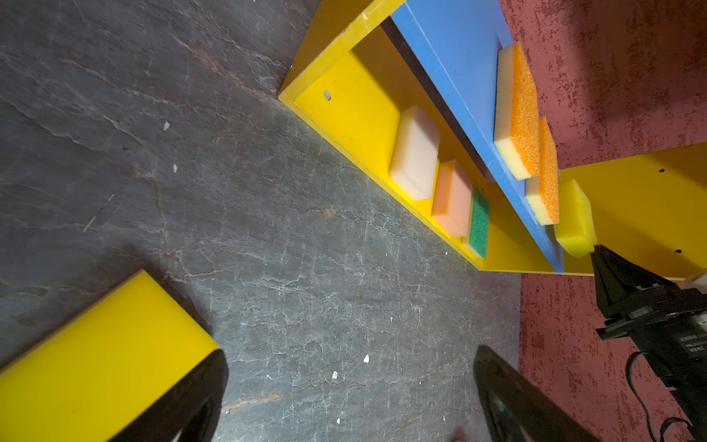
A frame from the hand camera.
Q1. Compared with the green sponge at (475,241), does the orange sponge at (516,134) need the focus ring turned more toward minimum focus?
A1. Yes

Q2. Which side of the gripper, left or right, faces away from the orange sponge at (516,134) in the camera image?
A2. Left

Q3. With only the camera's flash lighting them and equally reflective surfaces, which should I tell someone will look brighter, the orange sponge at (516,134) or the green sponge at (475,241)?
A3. The orange sponge

